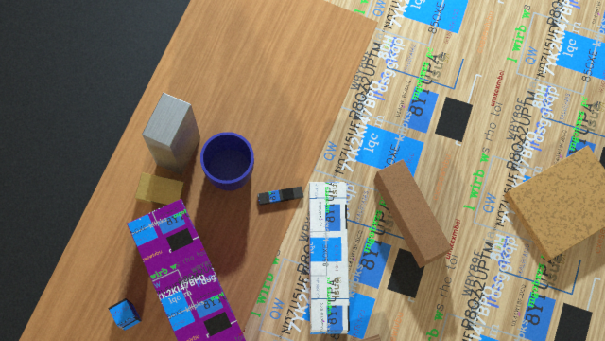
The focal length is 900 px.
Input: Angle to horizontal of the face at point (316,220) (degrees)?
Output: Approx. 0 deg.
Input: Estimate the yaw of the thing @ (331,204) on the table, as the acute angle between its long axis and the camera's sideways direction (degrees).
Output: Approx. 89 deg.
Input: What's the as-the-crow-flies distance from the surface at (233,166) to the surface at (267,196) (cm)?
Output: Approx. 6 centimeters.
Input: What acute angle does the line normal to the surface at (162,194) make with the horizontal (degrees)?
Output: Approx. 90 deg.
